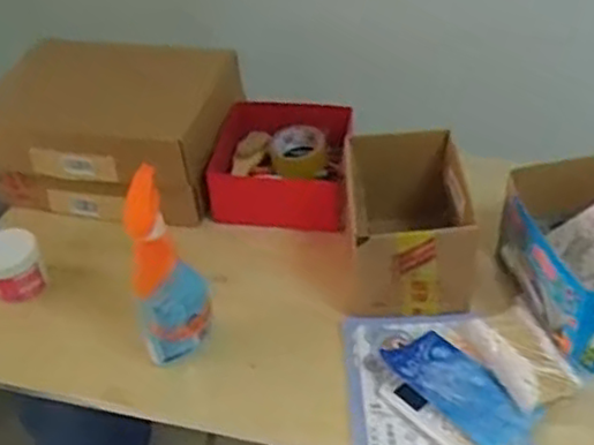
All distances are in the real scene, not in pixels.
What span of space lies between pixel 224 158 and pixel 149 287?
0.380 meters

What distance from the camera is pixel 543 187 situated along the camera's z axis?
1061 mm

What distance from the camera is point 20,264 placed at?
110.9 centimetres

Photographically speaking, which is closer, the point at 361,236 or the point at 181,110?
the point at 361,236

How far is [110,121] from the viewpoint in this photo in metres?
1.521

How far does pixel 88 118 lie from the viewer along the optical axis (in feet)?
4.858

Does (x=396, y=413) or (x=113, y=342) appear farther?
(x=113, y=342)

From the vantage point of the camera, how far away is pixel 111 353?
1.672 metres

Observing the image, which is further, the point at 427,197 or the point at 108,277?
the point at 108,277

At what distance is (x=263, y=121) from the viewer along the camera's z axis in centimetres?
131.0

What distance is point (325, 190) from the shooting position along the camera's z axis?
1239 mm

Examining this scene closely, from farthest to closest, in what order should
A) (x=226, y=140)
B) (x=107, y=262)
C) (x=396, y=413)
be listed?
(x=107, y=262) > (x=226, y=140) > (x=396, y=413)

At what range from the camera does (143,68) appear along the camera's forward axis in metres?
1.516

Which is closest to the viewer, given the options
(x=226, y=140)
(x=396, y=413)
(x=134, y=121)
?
(x=396, y=413)

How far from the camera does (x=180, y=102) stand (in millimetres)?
1613

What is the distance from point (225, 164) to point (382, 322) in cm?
40.2

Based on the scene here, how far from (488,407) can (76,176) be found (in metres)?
0.701

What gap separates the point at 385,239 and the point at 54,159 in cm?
55.6

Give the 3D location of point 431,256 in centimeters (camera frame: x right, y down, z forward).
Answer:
(16.9, 4.3, 99.6)

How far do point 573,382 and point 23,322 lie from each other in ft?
3.390

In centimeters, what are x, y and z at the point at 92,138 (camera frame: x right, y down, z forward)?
(-39.1, -16.0, 151.7)

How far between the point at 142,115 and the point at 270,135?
1.204 feet

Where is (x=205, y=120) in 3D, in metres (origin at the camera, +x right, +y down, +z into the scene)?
(-0.151, -0.169, 1.311)
